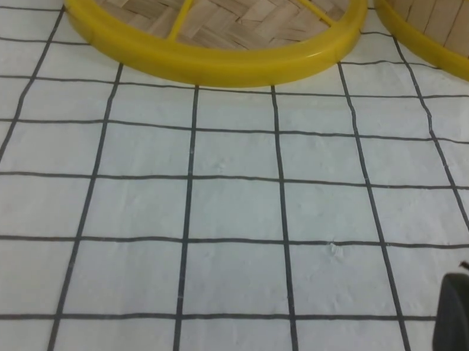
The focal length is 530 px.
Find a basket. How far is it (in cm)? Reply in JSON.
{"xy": [216, 22], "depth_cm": 35.2}
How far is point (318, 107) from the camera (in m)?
0.34
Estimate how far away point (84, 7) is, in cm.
35.3
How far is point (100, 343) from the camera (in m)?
0.22
